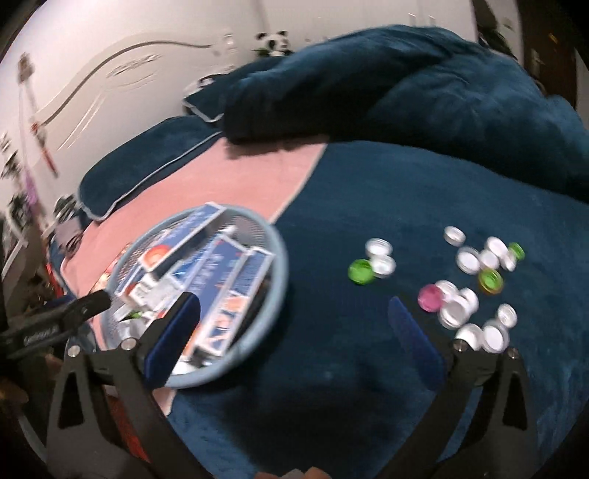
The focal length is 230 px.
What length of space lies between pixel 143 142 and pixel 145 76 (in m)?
0.350

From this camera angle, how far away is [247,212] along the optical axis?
26.6 centimetres

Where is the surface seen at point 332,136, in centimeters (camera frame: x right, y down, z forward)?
(10.9, -27.0, 55.7)

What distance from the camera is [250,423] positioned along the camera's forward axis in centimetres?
15.9

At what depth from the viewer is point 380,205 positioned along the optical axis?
34.5 cm

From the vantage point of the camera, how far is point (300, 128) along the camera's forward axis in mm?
512

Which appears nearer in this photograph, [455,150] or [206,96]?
[455,150]

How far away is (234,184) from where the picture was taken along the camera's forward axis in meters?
0.477

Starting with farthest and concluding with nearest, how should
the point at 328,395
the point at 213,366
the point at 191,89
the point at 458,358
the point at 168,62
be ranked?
the point at 191,89 → the point at 168,62 → the point at 328,395 → the point at 213,366 → the point at 458,358

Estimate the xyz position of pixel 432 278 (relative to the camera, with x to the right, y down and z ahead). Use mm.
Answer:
(172, 50, 234)

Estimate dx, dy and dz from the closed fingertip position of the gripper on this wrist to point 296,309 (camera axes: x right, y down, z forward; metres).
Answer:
(0.004, 0.045, 0.118)

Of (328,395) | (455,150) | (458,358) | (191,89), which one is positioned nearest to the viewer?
(458,358)

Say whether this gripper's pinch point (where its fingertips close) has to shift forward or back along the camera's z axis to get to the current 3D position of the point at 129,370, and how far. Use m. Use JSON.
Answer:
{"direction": "back", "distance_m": 0.079}

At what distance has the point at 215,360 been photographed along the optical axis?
14.4cm

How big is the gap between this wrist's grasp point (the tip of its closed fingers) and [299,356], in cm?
11.2

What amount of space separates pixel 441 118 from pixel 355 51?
243 millimetres

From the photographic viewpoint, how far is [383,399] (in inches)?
6.19

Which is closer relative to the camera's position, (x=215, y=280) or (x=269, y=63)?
(x=215, y=280)

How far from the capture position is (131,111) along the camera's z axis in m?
0.642

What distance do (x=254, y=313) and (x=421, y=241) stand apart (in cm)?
23.6

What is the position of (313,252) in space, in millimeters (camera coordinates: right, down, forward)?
(29, 21, 303)

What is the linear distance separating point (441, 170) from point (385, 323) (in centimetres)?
35.6

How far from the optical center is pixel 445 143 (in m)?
0.399

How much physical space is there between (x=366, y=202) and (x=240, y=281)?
0.831 feet

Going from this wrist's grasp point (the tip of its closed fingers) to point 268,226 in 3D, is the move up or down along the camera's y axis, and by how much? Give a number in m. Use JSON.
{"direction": "up", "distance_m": 0.048}

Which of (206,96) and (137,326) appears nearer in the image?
(137,326)

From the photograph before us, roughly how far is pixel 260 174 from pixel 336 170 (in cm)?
16.5
